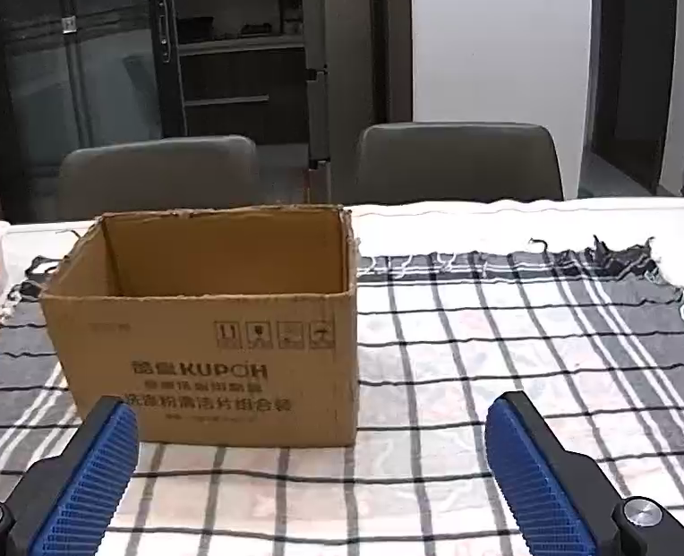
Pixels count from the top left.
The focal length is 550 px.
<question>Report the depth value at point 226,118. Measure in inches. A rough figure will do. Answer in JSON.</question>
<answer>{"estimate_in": 136}</answer>
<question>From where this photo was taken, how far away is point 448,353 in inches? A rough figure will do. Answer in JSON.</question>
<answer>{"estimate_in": 21}</answer>
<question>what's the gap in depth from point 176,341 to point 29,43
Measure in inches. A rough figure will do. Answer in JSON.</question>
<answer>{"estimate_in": 45}</answer>
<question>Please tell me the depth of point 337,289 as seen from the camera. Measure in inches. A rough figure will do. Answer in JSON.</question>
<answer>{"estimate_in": 20}</answer>
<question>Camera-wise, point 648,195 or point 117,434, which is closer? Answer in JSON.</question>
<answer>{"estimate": "point 117,434"}</answer>
